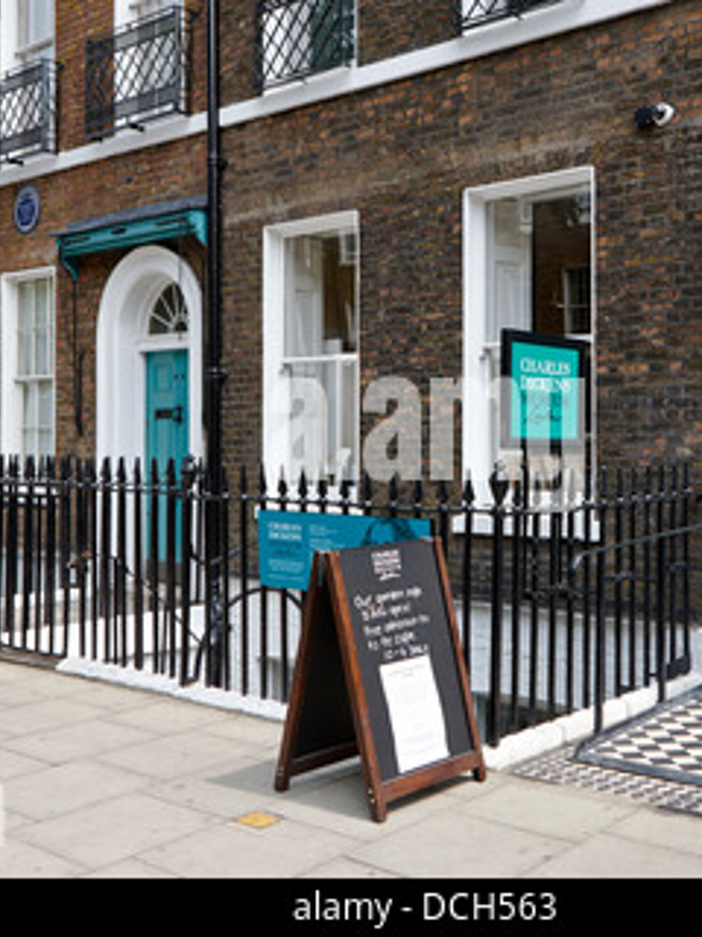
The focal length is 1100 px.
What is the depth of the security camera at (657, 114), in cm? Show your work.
Endpoints: (633, 121), (676, 112)
Real span ≈ 28.4 cm
Span in pixels = √((676 − 633)² + (121 − 112)²) = 44 px
Distance from the camera = focal length × real span ÷ span in pixels = 1100 × 28.4 ÷ 44 = 710.0 cm
